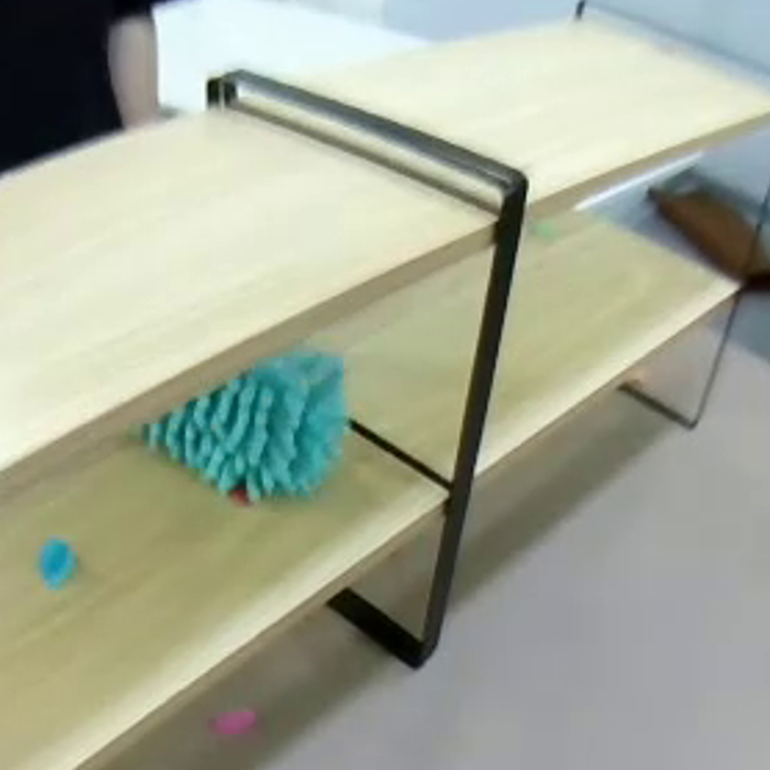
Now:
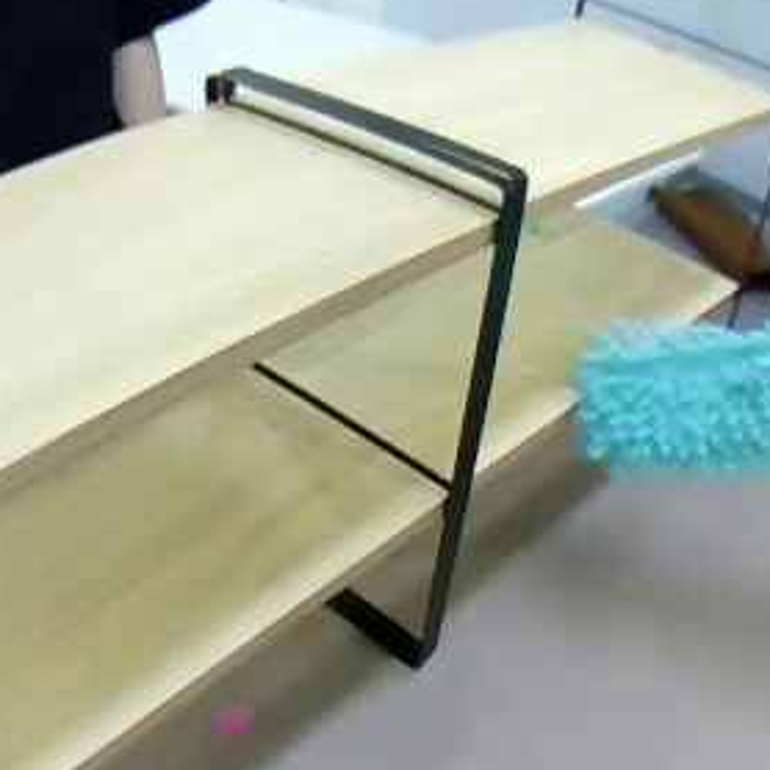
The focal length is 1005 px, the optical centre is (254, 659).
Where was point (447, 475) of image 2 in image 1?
[448, 475]
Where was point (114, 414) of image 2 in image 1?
[116, 414]
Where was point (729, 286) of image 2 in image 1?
[728, 288]
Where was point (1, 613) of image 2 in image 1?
[2, 613]
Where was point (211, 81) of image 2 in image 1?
[213, 84]
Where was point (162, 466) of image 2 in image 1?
[163, 467]
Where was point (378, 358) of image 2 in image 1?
[378, 360]
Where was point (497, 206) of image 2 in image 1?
[497, 208]
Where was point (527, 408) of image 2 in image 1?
[527, 410]
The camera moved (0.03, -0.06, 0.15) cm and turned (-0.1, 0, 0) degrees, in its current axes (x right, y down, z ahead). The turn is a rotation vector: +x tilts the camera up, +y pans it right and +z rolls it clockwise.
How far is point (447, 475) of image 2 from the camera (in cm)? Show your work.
Match in image 1: (448, 475)
Lens distortion: small
With the camera's turn undone = (448, 475) rotated by (0.1, 0, 0) degrees = (448, 473)
Parallax in y = 473 - 475 = -2 px, too small to triangulate
Estimated depth: about 58.5 cm
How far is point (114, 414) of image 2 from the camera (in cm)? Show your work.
Match in image 1: (116, 414)
Lens distortion: small
With the camera's turn undone = (116, 414) rotated by (0.1, 0, 0) degrees = (116, 412)
Parallax in x = 116 - 114 = 2 px, too small to triangulate
Estimated depth: about 33.7 cm
